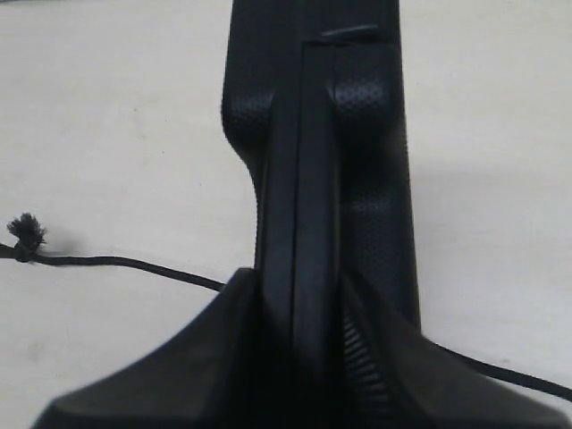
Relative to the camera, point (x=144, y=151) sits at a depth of 42 centimeters.
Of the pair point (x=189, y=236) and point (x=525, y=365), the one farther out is point (x=189, y=236).
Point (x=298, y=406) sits 10 centimeters from the camera.
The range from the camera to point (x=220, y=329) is 8 centimeters.
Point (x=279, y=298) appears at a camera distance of 10 centimeters.
